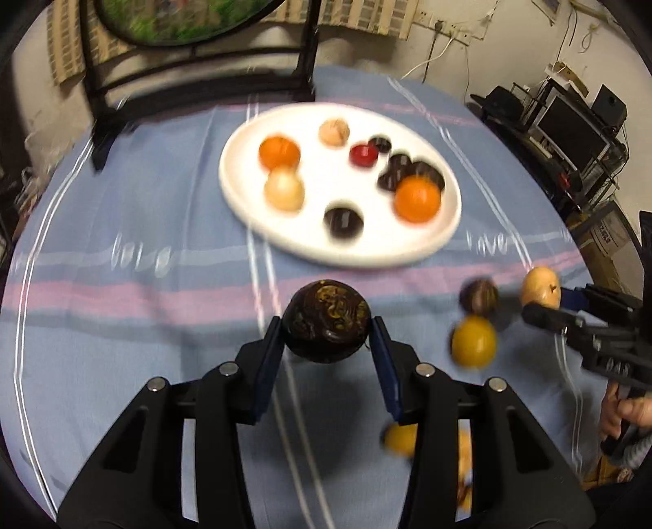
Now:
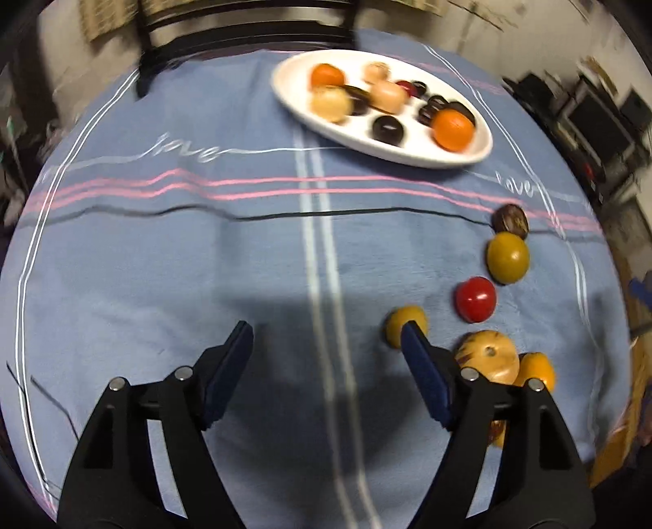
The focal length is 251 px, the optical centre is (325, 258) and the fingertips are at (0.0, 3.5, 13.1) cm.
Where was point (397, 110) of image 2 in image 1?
[356, 183]
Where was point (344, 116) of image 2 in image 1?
[298, 203]
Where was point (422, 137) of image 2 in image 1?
[384, 213]
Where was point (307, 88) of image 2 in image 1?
[258, 169]
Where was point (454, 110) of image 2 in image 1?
[418, 175]
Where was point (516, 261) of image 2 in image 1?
[481, 353]
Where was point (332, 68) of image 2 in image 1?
[282, 141]
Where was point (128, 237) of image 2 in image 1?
[102, 354]
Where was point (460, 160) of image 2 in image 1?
[425, 247]
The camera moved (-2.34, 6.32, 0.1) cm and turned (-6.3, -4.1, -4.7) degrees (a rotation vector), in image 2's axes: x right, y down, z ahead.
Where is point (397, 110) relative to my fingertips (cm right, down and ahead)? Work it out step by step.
In image 1: (356, 183)
Lens distortion: too large to triangulate
Depth ≈ 23.5 cm
Right of the camera ≈ 8.0 cm
Down from the camera ≈ -16.5 cm
Offset = (right, down, depth) - fingertips = (8.0, -16.5, 23.5) - (0.0, 3.5, 13.1) = (8.0, -20.0, 10.4) cm
If I closed now, would that point be between the fingertips? no
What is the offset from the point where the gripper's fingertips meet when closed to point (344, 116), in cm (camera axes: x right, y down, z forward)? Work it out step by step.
In image 1: (298, 203)
Lens distortion: too large to triangulate
Depth ≈ 20.8 cm
Right of the camera ≈ 1.8 cm
Down from the camera ≈ -13.3 cm
Offset = (right, down, depth) - fingertips = (1.8, -13.3, 20.8) - (0.0, 3.5, 13.1) = (1.8, -16.8, 7.7) cm
If I closed now, would that point be between the fingertips? no
